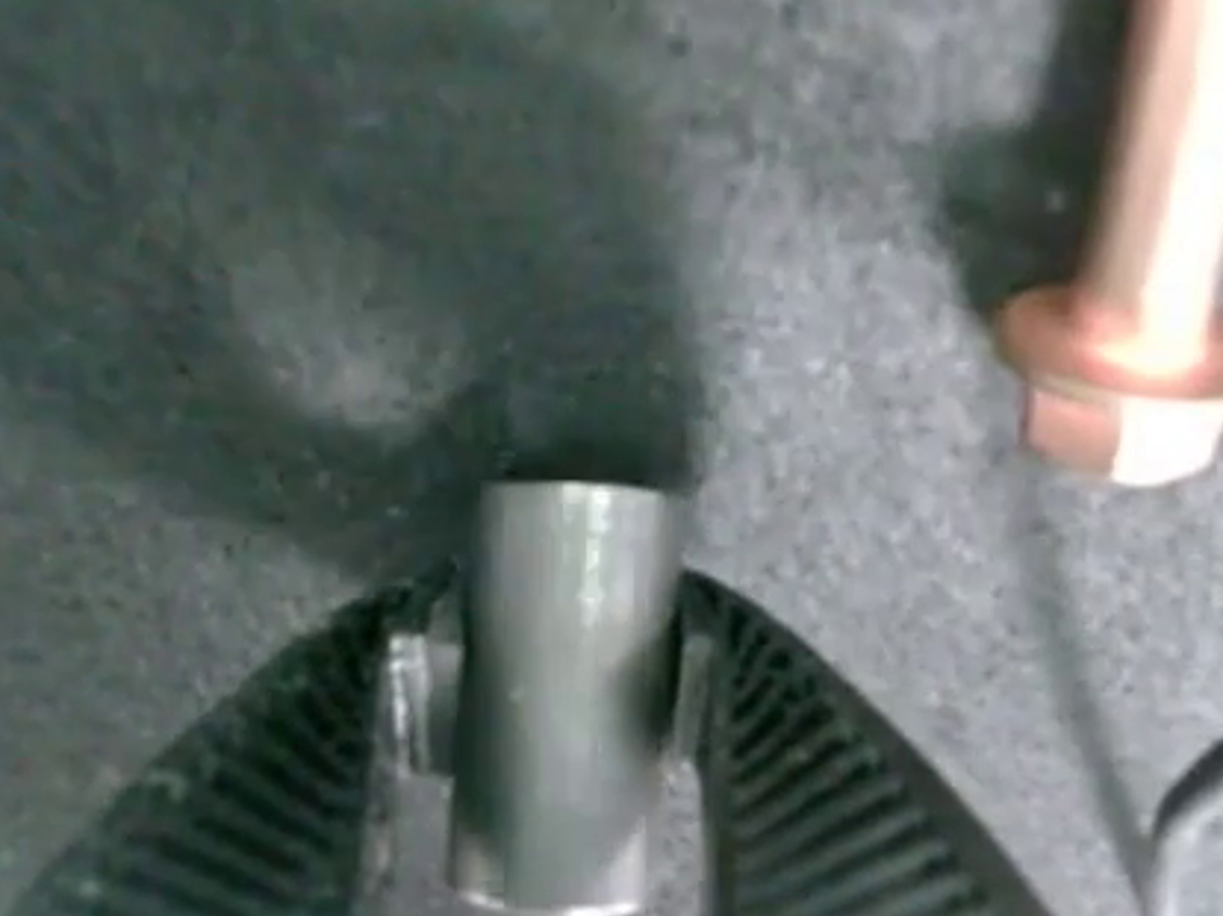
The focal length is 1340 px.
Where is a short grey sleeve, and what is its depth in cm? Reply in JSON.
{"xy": [561, 734], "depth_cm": 11.5}
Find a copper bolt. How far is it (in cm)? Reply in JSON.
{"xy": [1189, 30], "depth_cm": 10.5}
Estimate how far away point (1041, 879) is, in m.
0.16
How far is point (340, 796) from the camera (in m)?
0.10
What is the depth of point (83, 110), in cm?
11.8
